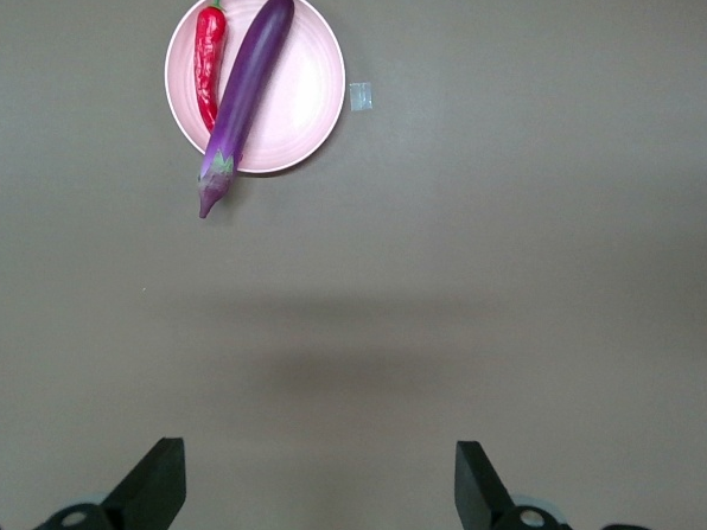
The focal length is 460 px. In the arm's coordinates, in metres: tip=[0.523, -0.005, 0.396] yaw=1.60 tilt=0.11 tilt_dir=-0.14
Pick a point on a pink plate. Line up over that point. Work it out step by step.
Pink plate: at (301, 104)
Spot straight below the gripper: (349, 261)
Gap right in the picture ≈ -0.051 m
Gap up in the picture ≈ 0.182 m
Picture right, in the arm's axes = (cos(yaw), sin(yaw)) = (cos(1.60), sin(1.60)) = (-0.029, 1.000)
Picture up, in the arm's axes = (-sin(yaw), cos(yaw)) = (-1.000, -0.029)
Move = gap right × picture right + gap up × picture up = -0.051 × (-0.029, 1.000) + 0.182 × (-1.000, -0.029) = (-0.181, -0.056) m
Goal = tip + move = (0.523, -0.005) + (-0.181, -0.056) = (0.342, -0.061) m
Distance to move = √((-0.181)² + (-0.056)²) = 0.189 m
Lined up before the move (within 0.02 m)? 0.189 ≥ 0.02, so no
